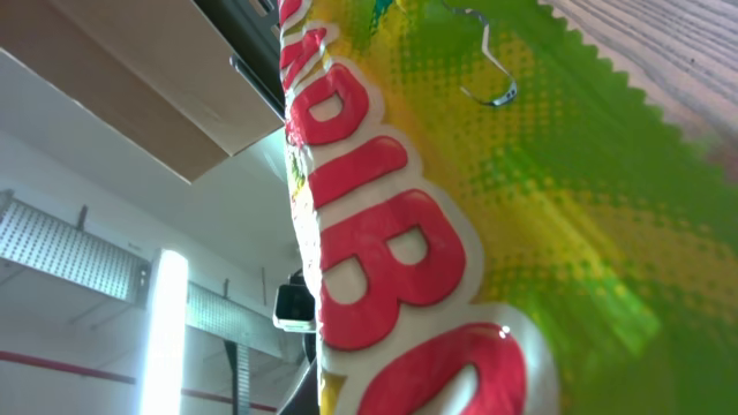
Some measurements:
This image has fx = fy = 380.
estimated 3D distance, the spot at <291, 318> to the spot at <234, 24> (centimeters): 28.5
measured distance the spot at <273, 89> to the spot at <158, 108> (centimeters): 61.3
foreground pick, the spot at <158, 108> vs the spot at <234, 24>: spot at <234, 24>
deeper object, the spot at <273, 89> vs the spot at <178, 114>: spot at <178, 114>
more distant of the spot at <291, 318> / the spot at <183, 113>: spot at <183, 113>
